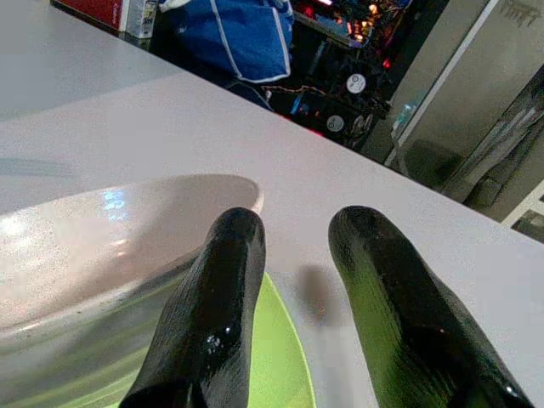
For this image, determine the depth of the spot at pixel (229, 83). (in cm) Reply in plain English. 71.0 cm.
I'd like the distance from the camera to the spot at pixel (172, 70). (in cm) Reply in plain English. 57.1 cm or so.
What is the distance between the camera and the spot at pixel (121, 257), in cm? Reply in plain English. 18.9 cm.
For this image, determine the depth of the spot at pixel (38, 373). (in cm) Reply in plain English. The spot at pixel (38, 373) sits about 9.4 cm away.
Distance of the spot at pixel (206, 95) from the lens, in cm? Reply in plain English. That's 53.0 cm.
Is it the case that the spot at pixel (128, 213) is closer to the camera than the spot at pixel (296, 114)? yep
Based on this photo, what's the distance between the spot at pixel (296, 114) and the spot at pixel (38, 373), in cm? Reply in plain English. I'd say 84.0 cm.
